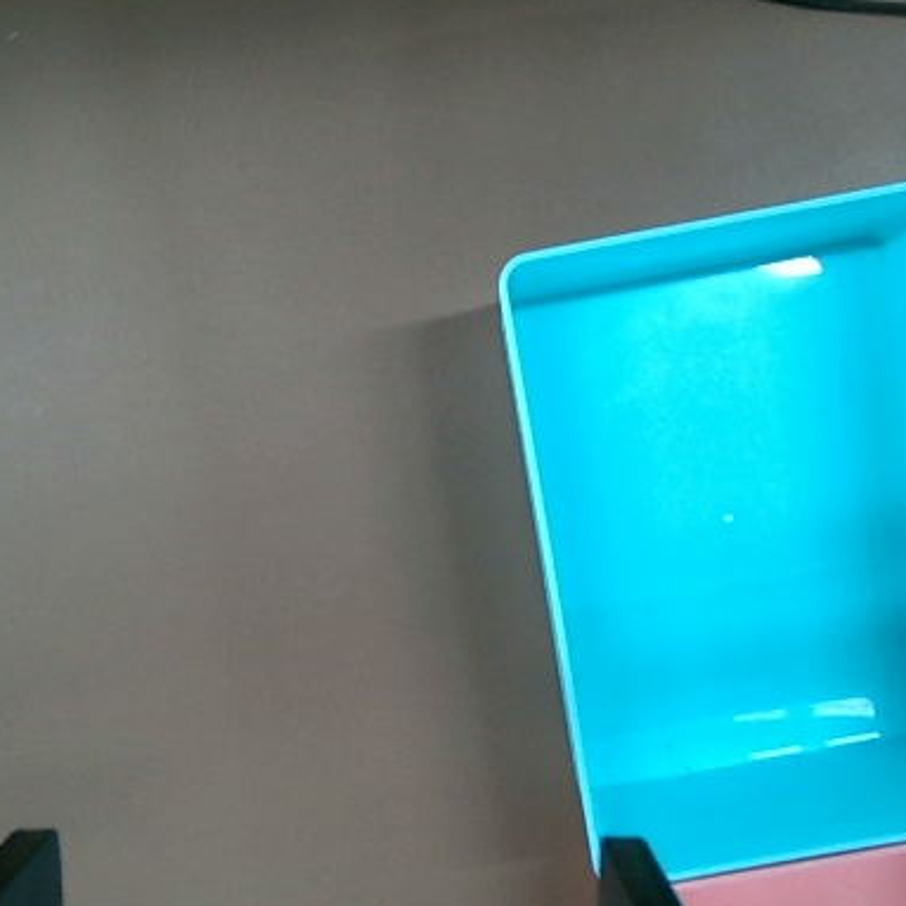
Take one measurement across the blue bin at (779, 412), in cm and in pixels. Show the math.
Actual size: about 32.4 cm
Edges: (750, 215), (853, 847)
Size in pixels = sqrt((853 - 750)^2 + (847 - 215)^2) = 640 px
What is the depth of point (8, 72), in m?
0.521
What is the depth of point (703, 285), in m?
0.534
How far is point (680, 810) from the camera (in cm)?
52.5
